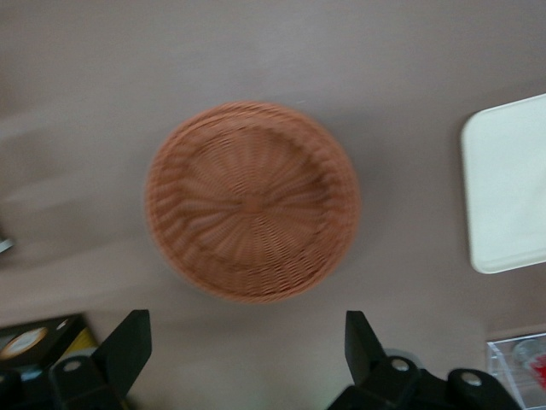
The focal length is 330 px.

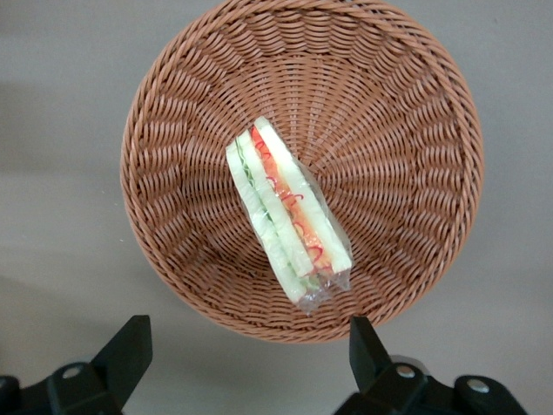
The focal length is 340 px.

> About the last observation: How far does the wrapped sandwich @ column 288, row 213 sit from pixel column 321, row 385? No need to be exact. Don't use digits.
twenty-six centimetres
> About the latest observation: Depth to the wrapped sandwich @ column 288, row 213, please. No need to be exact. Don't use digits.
twenty-four centimetres
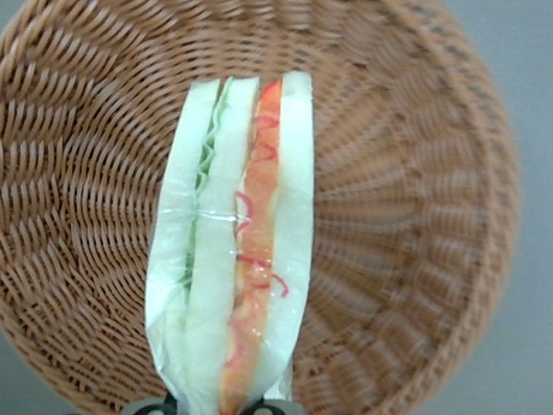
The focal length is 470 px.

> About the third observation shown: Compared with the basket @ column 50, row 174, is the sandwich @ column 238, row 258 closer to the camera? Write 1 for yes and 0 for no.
1
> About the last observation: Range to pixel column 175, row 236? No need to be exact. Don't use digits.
sixteen centimetres
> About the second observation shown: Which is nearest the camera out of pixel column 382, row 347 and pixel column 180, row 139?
pixel column 382, row 347
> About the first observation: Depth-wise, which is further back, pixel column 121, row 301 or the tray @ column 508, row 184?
pixel column 121, row 301
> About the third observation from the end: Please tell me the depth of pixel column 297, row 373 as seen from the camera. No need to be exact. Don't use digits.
sixty-three centimetres
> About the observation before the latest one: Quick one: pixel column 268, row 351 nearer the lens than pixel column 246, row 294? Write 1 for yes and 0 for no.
0
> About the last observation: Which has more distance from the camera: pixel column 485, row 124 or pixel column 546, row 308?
pixel column 546, row 308
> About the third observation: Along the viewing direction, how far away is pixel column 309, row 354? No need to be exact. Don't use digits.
thirty centimetres
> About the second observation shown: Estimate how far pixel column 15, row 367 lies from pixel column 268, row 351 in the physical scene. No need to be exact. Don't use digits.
thirty centimetres
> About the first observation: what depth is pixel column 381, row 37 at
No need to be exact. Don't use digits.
forty-three centimetres
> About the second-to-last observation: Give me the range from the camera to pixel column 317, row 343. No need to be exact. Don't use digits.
thirty-seven centimetres
